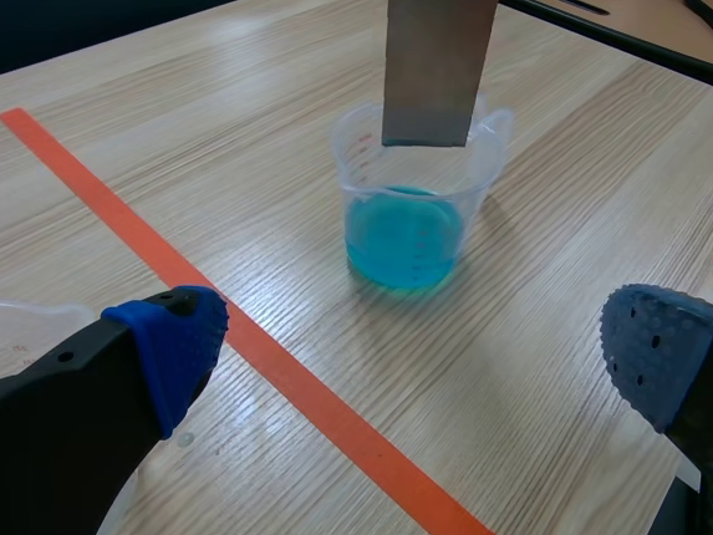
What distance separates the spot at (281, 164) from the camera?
38.8 cm
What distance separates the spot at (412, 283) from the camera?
30.1 cm
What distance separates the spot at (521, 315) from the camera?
29.8 cm
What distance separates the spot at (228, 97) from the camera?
44.9 cm
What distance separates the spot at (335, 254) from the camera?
32.7 cm
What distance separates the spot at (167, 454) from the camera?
23.6 cm
